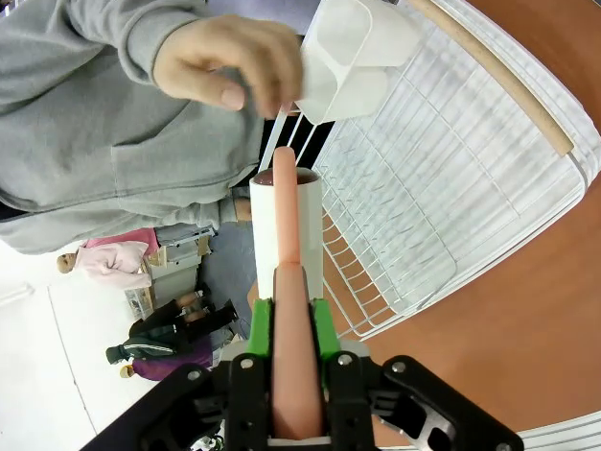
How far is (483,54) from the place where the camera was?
213mm

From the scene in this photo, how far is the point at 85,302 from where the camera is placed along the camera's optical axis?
474.9 centimetres

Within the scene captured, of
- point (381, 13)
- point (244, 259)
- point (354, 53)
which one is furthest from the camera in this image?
point (244, 259)

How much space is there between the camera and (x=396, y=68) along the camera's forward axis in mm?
444

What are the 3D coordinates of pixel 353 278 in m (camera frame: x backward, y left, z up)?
(-0.677, -0.104, -0.105)

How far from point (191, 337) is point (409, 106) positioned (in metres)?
4.308

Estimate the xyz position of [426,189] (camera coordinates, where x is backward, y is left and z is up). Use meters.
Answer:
(-0.468, -0.177, 0.051)

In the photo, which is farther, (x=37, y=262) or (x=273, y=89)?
(x=37, y=262)

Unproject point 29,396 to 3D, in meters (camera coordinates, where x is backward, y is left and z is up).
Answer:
(-3.630, 4.139, -2.575)

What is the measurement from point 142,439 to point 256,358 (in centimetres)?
4.7

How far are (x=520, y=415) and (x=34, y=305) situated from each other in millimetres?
6198

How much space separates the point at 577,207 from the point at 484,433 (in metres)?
0.344

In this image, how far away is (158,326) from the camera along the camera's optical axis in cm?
385.6

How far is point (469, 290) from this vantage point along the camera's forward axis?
448 mm

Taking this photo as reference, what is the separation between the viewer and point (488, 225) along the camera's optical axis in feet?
1.303

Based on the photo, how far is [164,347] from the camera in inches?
145.52

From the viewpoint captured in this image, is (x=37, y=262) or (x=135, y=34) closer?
(x=135, y=34)

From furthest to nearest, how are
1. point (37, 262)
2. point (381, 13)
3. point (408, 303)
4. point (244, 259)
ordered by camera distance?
1. point (37, 262)
2. point (244, 259)
3. point (408, 303)
4. point (381, 13)

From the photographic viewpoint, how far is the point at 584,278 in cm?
29.7

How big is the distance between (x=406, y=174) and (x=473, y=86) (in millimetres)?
166

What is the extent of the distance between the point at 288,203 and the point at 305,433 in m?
0.142

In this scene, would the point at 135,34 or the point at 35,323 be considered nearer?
the point at 135,34

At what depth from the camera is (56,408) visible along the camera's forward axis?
3.749 metres
